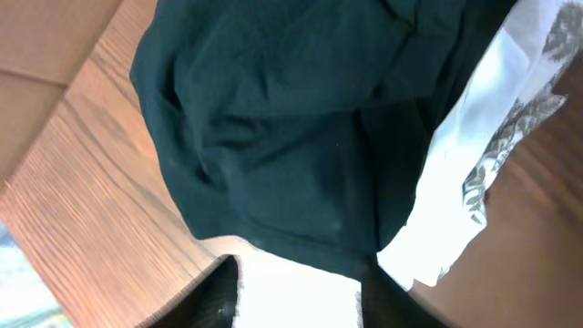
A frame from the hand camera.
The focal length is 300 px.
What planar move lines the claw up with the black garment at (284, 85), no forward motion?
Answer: 0.003 meters to the left and 0.047 meters up
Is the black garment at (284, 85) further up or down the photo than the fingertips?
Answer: up
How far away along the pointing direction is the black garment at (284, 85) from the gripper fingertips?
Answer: roughly 0.060 meters
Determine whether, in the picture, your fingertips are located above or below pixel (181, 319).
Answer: above
